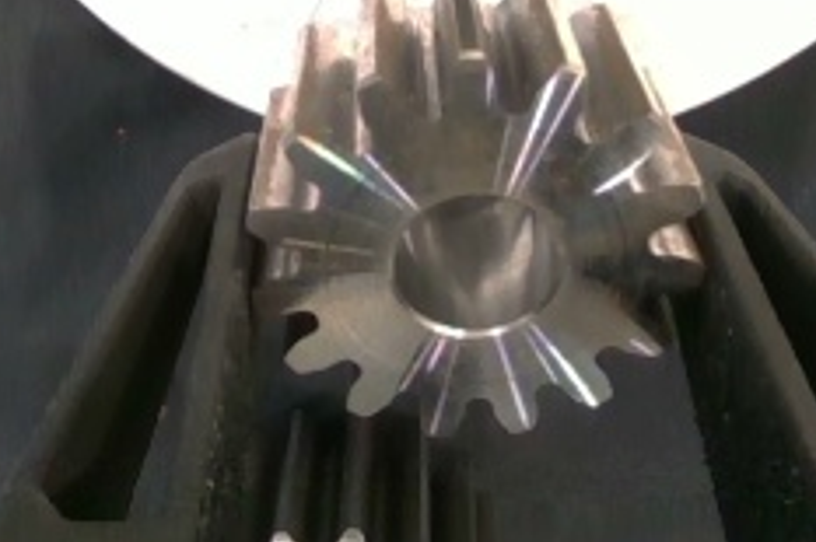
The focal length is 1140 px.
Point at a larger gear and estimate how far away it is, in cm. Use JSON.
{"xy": [471, 187], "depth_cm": 10.0}
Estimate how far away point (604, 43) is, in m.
0.111
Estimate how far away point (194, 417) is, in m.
0.084
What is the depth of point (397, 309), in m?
0.104
